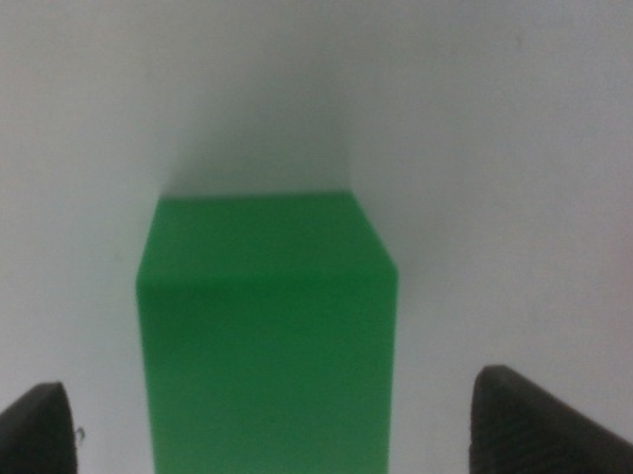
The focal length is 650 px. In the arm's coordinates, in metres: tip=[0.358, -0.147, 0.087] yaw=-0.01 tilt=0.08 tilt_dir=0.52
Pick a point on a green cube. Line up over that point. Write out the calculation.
Green cube: at (269, 343)
Where the gripper would land: (281, 409)
Offset right in the picture ≈ -0.001 m
Offset up in the picture ≈ 0.014 m
Picture right, in the arm's axes = (cos(yaw), sin(yaw)) = (cos(-0.01), sin(-0.01)) = (1.000, -0.010)
Picture up, in the arm's axes = (-sin(yaw), cos(yaw)) = (0.010, 1.000)
Move = offset right × picture right + offset up × picture up = -0.001 × (1.000, -0.010) + 0.014 × (0.010, 1.000) = (-0.001, 0.014) m
Target = tip + move = (0.358, -0.147) + (-0.001, 0.014) = (0.357, -0.133) m
Distance to move = √((-0.001)² + 0.014²) = 0.014 m
Lined up before the move (within 0.02 m)? 0.014 < 0.02, so yes
